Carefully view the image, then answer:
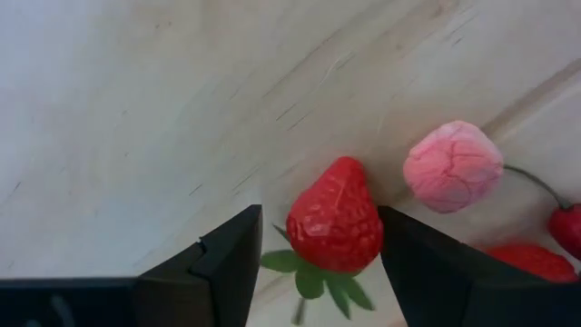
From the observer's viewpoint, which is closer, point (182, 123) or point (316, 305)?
point (182, 123)

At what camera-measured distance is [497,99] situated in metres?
0.093

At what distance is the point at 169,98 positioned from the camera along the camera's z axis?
0.353 feet

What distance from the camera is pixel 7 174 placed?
5.32 inches

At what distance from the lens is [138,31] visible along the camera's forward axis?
9.9cm

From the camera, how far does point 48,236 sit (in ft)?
0.487

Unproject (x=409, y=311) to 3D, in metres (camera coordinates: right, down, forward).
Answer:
(0.033, 0.041, 0.083)

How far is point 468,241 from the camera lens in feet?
0.384

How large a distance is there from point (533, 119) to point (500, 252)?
5.3 cm

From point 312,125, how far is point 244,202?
0.144 ft

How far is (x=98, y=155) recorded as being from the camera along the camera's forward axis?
123 millimetres

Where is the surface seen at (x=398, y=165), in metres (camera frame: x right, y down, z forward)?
(0.038, 0.000, 0.107)

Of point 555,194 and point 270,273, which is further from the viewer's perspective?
point 270,273

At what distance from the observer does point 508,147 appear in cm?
9.9

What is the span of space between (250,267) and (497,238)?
0.097 meters

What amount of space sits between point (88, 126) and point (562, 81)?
167 millimetres

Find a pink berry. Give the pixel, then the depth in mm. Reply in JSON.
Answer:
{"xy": [452, 167], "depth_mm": 88}
